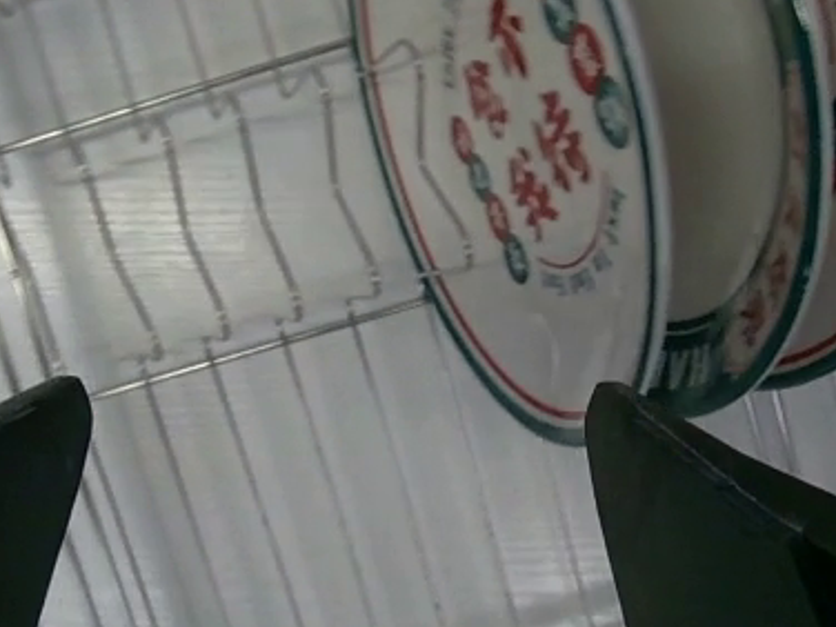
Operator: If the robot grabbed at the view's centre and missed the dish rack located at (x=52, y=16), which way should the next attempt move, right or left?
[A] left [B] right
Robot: A
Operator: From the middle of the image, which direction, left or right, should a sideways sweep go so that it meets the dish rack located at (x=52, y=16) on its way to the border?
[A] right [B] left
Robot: B
